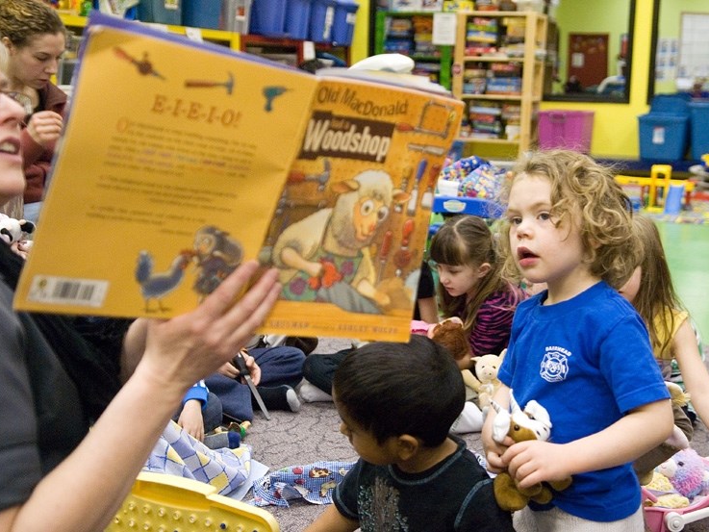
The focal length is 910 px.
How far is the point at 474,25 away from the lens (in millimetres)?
8572

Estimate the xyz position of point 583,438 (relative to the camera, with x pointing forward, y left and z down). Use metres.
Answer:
(1.43, -0.36, 0.27)

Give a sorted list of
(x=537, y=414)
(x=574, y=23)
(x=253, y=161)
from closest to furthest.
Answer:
(x=253, y=161) → (x=537, y=414) → (x=574, y=23)

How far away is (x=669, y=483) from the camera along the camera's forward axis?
2.37 m

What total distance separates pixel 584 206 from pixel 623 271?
0.15 meters

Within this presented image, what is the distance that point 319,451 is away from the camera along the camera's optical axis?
284 centimetres

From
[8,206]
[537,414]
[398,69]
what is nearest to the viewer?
[537,414]

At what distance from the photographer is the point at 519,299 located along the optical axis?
324 centimetres

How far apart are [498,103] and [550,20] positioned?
61.0 inches

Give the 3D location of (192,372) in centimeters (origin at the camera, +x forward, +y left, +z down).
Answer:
(91, 16, 11)

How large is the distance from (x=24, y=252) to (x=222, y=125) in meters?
1.59

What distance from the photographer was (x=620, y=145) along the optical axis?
9.90 meters

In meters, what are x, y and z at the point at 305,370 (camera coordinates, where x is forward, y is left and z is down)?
(3.38, 0.18, 0.39)

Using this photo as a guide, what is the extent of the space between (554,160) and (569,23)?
10469mm

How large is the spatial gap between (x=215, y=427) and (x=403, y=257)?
6.80 ft

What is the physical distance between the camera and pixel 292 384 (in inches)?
135

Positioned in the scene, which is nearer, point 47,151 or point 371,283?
point 371,283

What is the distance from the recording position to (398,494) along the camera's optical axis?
60.5 inches

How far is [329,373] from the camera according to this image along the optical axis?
3.27 meters

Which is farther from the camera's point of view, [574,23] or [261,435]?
[574,23]

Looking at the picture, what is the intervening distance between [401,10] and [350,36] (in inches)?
73.5

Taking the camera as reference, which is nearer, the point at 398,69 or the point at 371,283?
the point at 371,283

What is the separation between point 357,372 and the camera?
151cm
